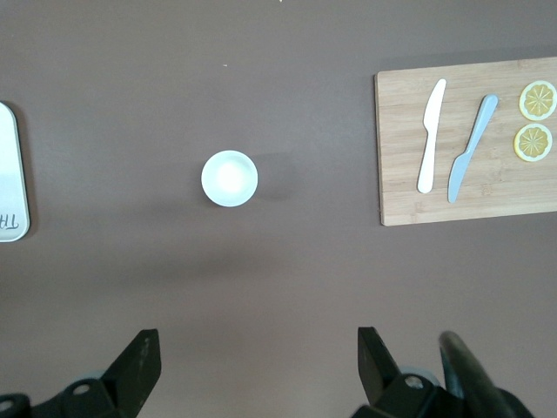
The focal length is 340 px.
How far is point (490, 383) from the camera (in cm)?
9.8
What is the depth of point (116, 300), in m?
0.561
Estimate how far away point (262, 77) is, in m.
0.515
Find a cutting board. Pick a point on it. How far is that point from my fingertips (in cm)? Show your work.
Where the fingertips would meet: at (258, 333), depth: about 16.4 cm
Cutting board: at (503, 185), depth: about 53.4 cm
Forward = object depth - fingertip depth = 53.4 - 16.4 = 37.0 cm
Right of the fingertips: about 36.8 cm
Down from the fingertips: about -10.0 cm
Distance = sqrt(forward^2 + right^2 + down^2) = sqrt(37.0^2 + 36.8^2 + (-10.0)^2) = 53.1 cm
